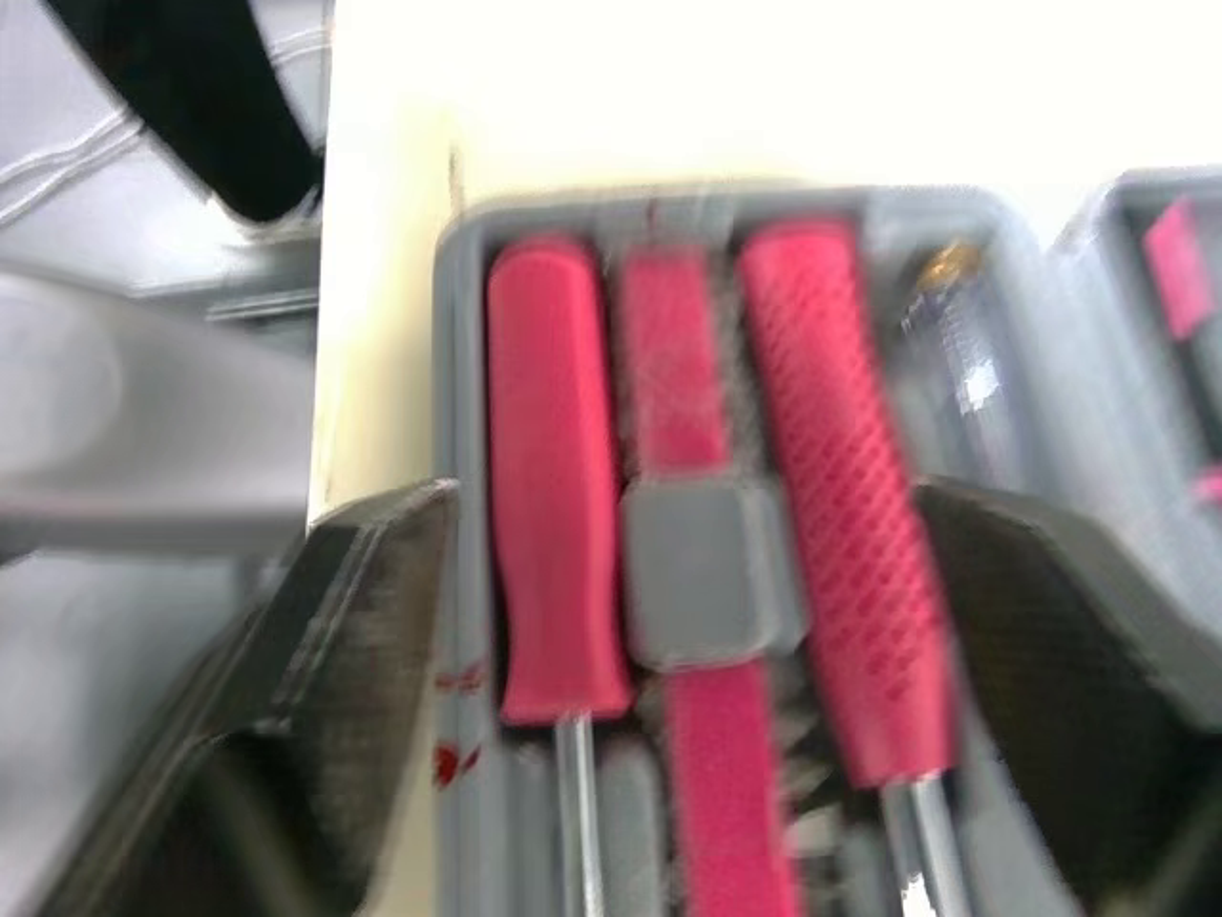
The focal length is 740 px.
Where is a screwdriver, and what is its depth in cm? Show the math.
Location: (548, 392)
Edge pixels: (501, 580), (615, 575)
Size in the image = sqrt((615 - 501)^2 + (580 - 575)^2) = 114 px
Real size: about 1.9 cm
Distance = focal length * real size / size in the image = 740 * 1.9 / 114 = 12.3 cm
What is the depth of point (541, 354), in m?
0.135
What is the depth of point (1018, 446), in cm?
13.8
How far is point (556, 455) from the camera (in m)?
0.129
